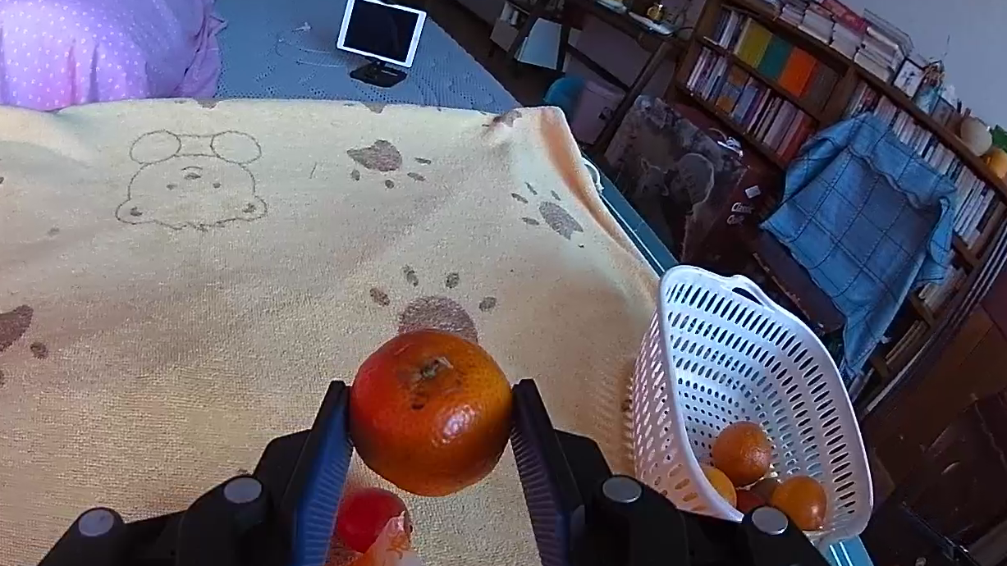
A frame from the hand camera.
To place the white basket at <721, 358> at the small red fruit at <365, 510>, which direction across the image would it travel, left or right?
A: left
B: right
A

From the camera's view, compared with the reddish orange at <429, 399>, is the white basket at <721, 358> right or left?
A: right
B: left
A

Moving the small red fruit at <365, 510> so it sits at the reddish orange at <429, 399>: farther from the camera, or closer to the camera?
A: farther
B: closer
B

